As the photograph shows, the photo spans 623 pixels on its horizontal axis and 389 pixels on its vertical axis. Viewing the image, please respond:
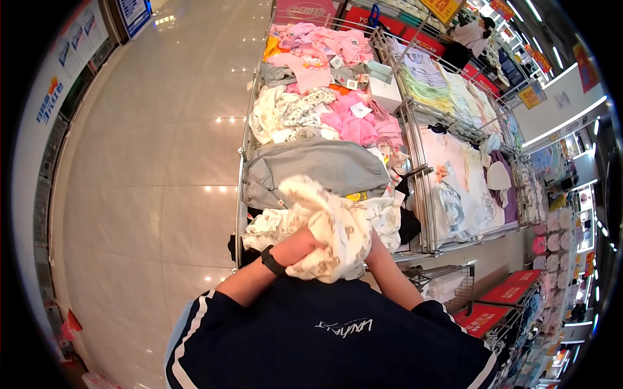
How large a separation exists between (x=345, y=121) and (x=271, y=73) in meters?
0.428

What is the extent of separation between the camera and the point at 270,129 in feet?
2.180

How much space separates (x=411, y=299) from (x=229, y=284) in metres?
0.387

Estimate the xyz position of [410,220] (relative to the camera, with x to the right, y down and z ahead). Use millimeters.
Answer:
(402, 97, 808)

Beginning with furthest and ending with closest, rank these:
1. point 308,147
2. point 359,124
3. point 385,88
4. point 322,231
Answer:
point 385,88, point 359,124, point 308,147, point 322,231

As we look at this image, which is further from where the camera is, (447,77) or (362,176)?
(447,77)

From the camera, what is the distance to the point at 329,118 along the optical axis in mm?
705

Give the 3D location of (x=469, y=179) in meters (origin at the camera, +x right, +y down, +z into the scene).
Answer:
(0.981, -0.121, 1.025)

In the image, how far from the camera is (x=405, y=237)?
80.9 cm

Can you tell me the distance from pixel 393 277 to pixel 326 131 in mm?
556

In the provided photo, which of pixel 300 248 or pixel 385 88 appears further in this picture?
pixel 385 88

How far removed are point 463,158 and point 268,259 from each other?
1304mm

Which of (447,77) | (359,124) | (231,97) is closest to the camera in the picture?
(359,124)

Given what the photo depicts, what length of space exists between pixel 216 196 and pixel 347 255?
130.5 cm

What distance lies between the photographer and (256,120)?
672 millimetres

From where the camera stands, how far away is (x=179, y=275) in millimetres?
1152

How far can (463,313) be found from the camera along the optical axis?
3.446 feet

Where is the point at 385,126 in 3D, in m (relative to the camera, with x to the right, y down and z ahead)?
(0.313, -0.335, 0.855)

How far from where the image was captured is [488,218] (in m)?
1.017

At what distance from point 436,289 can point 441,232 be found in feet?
1.854

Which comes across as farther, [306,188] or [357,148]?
[357,148]

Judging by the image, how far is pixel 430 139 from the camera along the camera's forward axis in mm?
981

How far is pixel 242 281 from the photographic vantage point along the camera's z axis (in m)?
0.335
